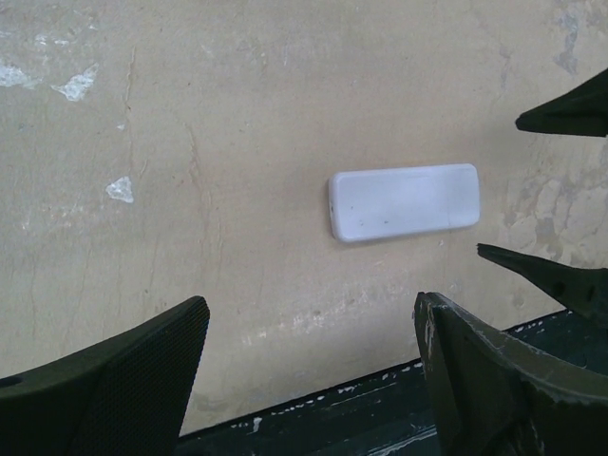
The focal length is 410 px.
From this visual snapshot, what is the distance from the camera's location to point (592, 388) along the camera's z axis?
6.4 cm

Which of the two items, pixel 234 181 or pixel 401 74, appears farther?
pixel 401 74

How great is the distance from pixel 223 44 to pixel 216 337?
211mm

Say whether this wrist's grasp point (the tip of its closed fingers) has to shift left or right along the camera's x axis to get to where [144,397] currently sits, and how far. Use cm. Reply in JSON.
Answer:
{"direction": "left", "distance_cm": 4.4}

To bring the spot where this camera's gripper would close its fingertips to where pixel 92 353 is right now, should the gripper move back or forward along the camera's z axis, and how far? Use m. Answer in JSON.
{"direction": "back", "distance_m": 0.053}

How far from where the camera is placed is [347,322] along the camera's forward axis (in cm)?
33.0

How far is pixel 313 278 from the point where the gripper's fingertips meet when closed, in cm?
17.3

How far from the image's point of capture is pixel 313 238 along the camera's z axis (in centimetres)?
32.0

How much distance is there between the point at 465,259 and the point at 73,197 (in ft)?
1.018

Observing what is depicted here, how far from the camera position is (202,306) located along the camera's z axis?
0.147 metres

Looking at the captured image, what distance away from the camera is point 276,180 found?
310 millimetres

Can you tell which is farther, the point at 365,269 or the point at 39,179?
the point at 365,269

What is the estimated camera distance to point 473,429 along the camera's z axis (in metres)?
0.100

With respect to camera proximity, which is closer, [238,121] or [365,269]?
[238,121]

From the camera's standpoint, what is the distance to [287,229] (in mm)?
314

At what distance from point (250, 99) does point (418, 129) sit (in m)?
0.141

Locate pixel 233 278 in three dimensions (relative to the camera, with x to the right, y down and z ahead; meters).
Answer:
(-0.051, 0.037, 0.305)

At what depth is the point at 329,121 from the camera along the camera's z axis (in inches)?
12.55

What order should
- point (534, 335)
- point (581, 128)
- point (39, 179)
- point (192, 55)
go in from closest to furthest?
1. point (581, 128)
2. point (39, 179)
3. point (192, 55)
4. point (534, 335)

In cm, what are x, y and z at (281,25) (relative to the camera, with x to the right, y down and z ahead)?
(-1.6, -15.1, 30.6)

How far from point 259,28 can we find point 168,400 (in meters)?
0.269

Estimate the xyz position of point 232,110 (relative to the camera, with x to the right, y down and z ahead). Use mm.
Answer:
(-51, -84, 299)

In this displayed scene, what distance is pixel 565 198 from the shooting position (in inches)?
15.24

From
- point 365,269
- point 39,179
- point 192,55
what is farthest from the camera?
point 365,269

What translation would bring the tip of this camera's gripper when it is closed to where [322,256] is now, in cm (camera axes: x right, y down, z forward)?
(1.0, -0.4, 17.4)

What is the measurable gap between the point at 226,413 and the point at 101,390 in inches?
9.74

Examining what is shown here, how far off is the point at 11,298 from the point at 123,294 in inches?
2.47
